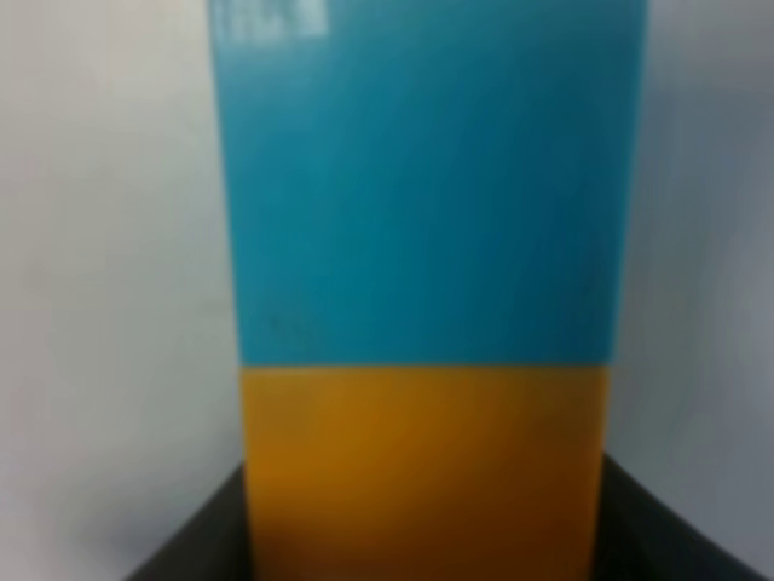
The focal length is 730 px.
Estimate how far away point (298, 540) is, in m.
0.087
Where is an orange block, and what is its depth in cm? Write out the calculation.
Location: (423, 471)
Edge pixels: (246, 473), (600, 473)
Size in the image = 600 - 246 = 354 px
True size: about 4.1 cm
Depth = focal length * true size / size in the image = 730 * 4.1 / 354 = 8.5 cm
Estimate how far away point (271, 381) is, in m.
0.080
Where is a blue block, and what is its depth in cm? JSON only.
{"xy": [423, 182], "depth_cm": 7.2}
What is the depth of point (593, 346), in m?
0.078
